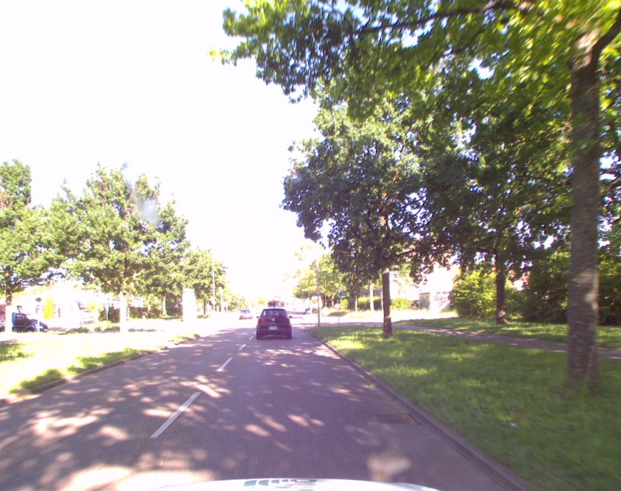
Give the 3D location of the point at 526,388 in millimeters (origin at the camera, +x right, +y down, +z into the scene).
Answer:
(3279, 2181, 6972)

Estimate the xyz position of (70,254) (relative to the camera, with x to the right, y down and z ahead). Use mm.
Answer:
(-14516, 534, 26155)

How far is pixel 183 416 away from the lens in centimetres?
629

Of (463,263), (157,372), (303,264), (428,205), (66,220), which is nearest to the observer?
(157,372)

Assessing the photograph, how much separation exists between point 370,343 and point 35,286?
2694cm

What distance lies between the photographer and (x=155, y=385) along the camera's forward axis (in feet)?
29.7

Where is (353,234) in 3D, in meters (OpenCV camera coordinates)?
(1.71, -0.40, 19.22)

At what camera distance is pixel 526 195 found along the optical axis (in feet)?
44.3

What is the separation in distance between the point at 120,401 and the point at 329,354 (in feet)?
28.1

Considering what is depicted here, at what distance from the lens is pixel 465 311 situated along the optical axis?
38336 millimetres

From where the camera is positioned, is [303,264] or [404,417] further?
[303,264]

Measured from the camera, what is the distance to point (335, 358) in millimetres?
13741

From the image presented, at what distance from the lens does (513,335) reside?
62.0 feet

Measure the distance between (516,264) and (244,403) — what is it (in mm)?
17964

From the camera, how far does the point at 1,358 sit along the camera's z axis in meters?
14.1

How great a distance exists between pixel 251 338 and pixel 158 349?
652cm

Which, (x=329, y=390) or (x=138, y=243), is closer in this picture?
(x=329, y=390)

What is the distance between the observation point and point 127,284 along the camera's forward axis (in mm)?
28096

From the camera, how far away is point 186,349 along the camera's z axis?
18606 mm

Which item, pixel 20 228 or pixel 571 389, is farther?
pixel 20 228

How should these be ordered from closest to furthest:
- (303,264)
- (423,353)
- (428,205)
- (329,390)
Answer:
(329,390) → (423,353) → (428,205) → (303,264)

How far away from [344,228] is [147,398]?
12.4 m

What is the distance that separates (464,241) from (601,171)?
49.1ft
